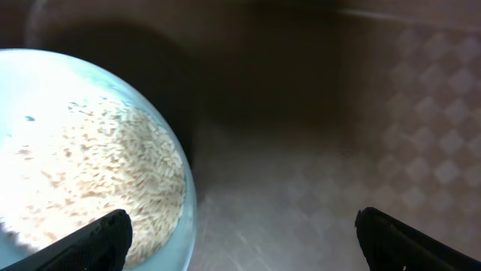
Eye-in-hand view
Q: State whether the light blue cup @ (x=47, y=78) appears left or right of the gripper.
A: left
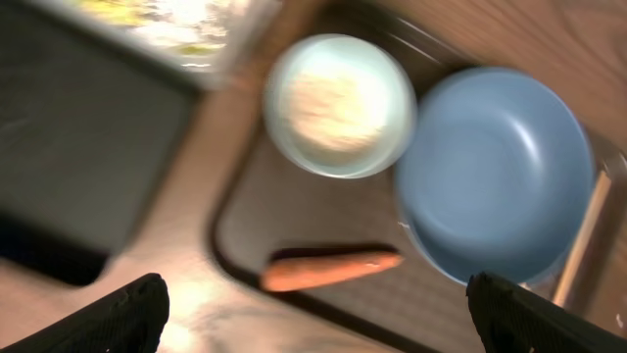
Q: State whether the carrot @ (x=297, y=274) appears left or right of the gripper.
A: left
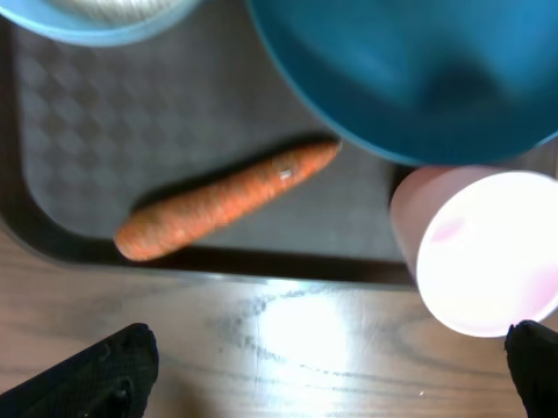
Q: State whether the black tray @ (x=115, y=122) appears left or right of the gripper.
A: left
